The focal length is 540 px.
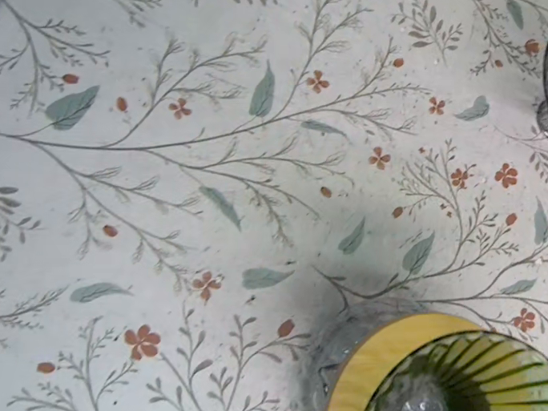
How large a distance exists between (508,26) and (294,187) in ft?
0.634

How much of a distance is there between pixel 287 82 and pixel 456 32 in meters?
0.126

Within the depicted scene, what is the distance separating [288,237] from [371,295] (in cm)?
6.4

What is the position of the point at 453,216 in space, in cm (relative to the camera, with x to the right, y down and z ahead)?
(12.4, 0.8, 35.5)

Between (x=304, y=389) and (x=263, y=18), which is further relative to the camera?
(x=263, y=18)

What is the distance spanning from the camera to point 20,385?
34.4 cm

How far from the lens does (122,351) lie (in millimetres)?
346

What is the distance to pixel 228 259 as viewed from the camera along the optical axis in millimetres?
351

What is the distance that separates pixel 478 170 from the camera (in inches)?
14.12

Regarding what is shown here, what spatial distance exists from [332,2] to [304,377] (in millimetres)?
232

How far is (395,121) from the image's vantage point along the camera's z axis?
0.361 metres

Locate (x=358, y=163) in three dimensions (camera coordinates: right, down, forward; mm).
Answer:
(59, -26, 358)

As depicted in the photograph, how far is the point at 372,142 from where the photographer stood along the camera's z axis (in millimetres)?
359

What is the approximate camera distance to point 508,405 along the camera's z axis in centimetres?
22.7

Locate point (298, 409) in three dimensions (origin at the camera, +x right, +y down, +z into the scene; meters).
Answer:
(0.018, 0.119, 0.343)

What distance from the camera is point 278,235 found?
1.158 feet

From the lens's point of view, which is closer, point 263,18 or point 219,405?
point 219,405

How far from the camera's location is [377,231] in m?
0.353

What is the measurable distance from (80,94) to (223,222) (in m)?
0.109

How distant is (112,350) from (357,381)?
166 mm
